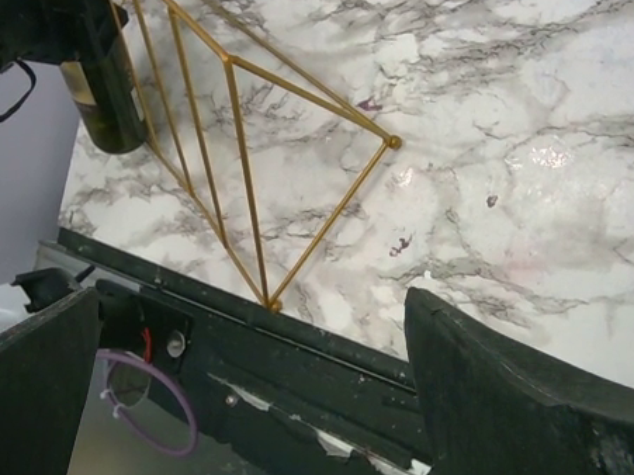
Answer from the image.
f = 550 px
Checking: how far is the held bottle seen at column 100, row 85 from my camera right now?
52.8 centimetres
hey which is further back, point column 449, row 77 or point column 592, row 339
point column 449, row 77
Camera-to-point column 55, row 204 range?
84.6 centimetres
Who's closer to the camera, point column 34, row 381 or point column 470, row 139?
point column 34, row 381
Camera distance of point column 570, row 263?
39.3 centimetres
